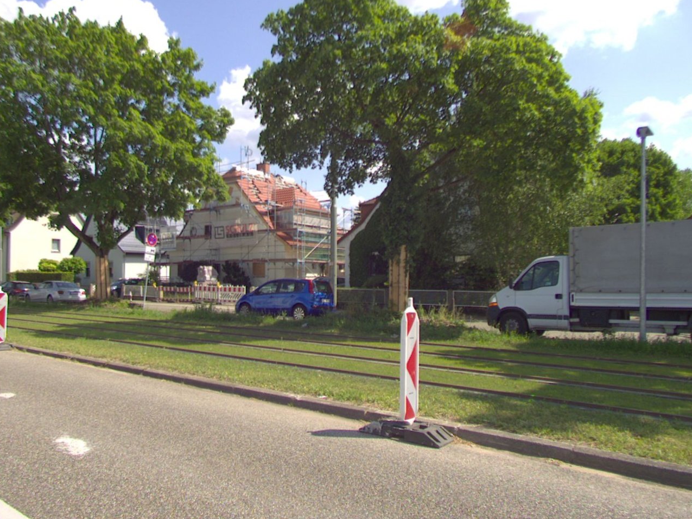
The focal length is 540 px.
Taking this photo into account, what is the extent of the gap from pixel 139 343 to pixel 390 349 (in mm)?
5858

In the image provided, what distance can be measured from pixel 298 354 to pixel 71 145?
24.0 meters

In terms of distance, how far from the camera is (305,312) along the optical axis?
18.6 metres

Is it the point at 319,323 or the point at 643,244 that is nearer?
the point at 643,244

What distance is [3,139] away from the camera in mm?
22130

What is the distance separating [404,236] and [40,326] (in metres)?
12.2

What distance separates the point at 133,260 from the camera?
48584 millimetres

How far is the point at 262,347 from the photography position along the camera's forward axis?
12175 mm

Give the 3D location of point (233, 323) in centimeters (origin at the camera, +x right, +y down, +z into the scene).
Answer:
(-385, 213, 1804)

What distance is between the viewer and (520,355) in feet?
37.7

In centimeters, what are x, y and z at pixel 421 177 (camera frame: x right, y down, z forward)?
(228, -248, 1728)

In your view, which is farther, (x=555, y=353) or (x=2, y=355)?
(x=555, y=353)

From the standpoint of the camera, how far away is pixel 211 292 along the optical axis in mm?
31979

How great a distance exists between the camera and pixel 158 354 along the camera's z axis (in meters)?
10.4

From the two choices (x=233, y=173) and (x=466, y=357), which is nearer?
(x=466, y=357)

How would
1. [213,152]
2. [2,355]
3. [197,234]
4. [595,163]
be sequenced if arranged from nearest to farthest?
[2,355]
[595,163]
[213,152]
[197,234]

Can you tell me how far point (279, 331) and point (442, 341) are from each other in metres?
4.61

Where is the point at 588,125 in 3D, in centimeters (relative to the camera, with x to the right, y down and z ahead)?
(592, -323, 1443)

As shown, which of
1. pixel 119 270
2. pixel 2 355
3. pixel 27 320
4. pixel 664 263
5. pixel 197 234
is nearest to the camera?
pixel 2 355

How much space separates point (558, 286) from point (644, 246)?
201 cm

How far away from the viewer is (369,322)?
1653cm

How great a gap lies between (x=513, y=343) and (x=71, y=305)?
22627mm

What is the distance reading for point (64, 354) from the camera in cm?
974
